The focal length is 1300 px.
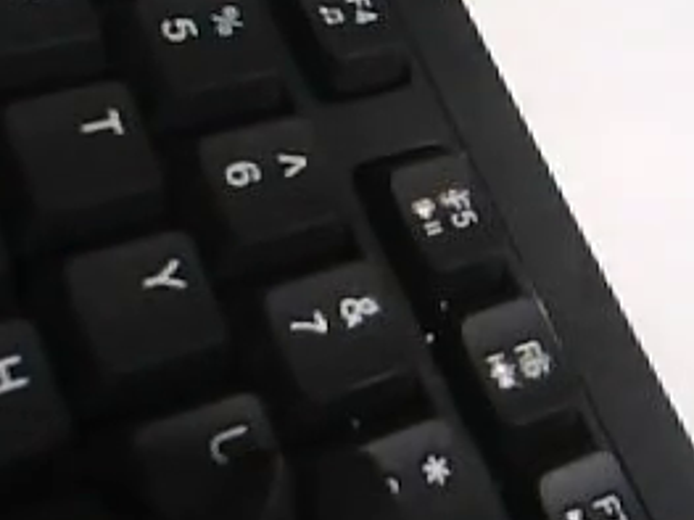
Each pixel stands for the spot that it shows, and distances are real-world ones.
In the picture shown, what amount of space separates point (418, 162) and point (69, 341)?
0.047 meters

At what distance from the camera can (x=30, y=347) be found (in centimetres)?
12.7

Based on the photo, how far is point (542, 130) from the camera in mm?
198

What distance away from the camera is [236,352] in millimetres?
137

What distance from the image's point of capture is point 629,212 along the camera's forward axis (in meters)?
0.198

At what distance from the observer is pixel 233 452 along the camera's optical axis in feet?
0.427

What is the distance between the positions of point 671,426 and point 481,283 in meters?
0.027

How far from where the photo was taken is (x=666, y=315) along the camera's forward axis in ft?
0.631

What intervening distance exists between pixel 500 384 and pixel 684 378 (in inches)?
2.14

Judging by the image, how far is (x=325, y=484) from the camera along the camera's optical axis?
4.21 inches

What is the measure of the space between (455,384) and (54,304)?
0.147ft

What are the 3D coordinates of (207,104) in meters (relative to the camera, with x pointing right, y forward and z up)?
(-0.016, 0.148, 0.018)

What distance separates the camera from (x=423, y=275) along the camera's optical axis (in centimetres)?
14.7

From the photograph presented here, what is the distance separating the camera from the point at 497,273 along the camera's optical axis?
0.503 ft

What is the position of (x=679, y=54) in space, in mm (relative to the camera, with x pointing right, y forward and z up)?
(54, 215, 34)

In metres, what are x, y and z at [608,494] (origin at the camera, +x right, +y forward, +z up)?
(0.028, 0.144, -0.026)

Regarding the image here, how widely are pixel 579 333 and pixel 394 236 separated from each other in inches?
0.98
